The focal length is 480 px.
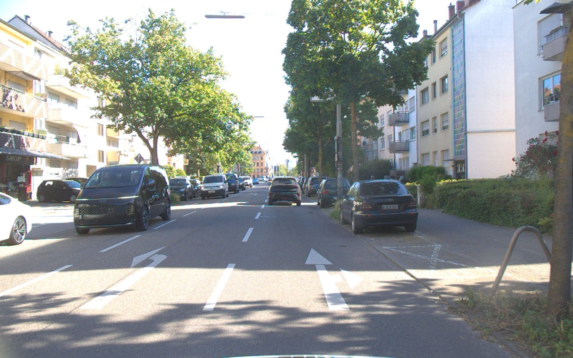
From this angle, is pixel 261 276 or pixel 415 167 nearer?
pixel 261 276

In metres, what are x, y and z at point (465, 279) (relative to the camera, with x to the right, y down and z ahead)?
(2.56, 1.46, 7.09)

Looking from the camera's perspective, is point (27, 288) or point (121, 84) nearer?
point (27, 288)

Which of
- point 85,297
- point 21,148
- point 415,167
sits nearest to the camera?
point 85,297

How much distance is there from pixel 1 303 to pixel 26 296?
1.00ft

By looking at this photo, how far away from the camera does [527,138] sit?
87.6 ft

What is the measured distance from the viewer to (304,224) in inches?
606

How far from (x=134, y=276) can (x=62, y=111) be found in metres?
37.0

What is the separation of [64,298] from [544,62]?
83.6 ft

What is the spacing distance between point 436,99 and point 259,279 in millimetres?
35727

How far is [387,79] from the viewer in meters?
18.9

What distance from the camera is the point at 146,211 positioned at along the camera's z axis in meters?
14.2

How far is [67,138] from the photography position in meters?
43.7

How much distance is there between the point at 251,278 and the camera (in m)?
7.35

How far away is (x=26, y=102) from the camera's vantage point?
33.7 metres

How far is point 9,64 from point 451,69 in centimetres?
3095

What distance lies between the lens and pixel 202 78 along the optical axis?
1247 inches

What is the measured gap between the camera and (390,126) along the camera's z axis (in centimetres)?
5688

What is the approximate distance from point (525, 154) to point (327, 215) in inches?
475

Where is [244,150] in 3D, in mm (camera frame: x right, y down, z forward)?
(-7684, -4046, 79056)

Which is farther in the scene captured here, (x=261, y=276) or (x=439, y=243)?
(x=439, y=243)

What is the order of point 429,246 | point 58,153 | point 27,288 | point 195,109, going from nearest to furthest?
point 27,288
point 429,246
point 195,109
point 58,153

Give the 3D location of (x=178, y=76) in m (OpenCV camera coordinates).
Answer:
(-7.48, -6.26, 31.84)
